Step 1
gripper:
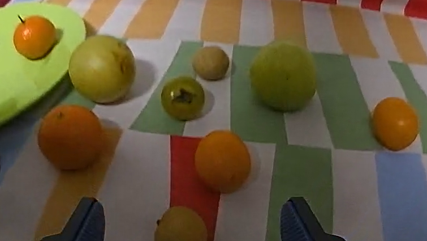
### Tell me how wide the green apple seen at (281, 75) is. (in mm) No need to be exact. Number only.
48

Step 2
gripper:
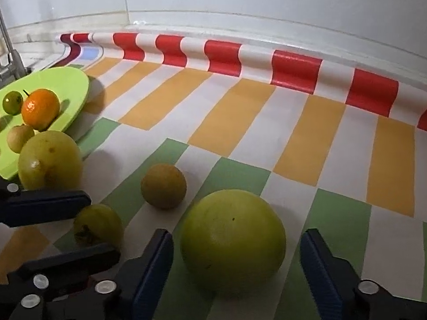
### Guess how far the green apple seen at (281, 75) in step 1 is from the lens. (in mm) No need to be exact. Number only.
227

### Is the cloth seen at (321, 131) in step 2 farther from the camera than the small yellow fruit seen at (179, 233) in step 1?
yes

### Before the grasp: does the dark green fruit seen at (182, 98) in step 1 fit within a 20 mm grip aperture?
no

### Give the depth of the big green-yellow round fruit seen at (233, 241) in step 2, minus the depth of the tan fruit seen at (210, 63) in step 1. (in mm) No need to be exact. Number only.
-162

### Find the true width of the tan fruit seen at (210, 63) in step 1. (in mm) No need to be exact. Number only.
30

